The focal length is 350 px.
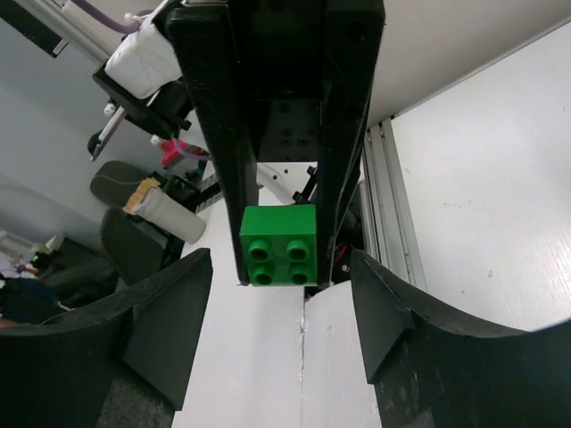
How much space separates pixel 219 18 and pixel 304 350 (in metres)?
0.529

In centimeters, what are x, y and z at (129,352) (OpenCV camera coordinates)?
(-3.6, 3.1, 7.7)

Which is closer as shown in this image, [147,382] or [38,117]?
[147,382]

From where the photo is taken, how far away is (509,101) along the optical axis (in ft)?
1.846

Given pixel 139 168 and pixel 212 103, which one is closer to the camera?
pixel 212 103

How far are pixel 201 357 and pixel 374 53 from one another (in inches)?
28.62

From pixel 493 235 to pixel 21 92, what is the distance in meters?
2.944

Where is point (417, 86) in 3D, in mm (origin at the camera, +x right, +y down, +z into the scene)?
(257, -259, 724)

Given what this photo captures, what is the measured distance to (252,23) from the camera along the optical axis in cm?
14.3

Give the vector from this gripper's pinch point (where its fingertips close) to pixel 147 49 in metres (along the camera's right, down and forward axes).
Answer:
(-0.133, -0.173, 0.181)

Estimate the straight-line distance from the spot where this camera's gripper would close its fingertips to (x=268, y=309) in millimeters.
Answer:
550

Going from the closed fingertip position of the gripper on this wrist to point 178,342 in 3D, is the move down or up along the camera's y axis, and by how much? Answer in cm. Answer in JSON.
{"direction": "down", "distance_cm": 2.2}

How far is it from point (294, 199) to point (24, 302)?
776mm

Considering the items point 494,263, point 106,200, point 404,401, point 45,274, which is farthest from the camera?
point 106,200

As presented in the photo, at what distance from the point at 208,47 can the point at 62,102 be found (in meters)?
2.864

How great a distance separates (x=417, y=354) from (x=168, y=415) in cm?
7.6

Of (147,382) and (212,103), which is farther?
(212,103)

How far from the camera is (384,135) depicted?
0.737 metres

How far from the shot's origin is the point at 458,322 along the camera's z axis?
73 millimetres

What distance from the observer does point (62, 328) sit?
66 mm

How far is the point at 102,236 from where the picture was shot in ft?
5.821

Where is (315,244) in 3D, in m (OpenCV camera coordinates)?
(0.009, 0.014, 0.146)

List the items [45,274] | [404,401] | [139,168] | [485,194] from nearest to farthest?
[404,401]
[485,194]
[45,274]
[139,168]

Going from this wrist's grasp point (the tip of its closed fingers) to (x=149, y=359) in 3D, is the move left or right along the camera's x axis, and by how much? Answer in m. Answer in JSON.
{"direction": "left", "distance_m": 0.030}

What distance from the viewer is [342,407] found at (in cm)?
46.8

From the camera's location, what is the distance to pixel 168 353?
100 millimetres

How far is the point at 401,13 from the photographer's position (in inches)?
24.62
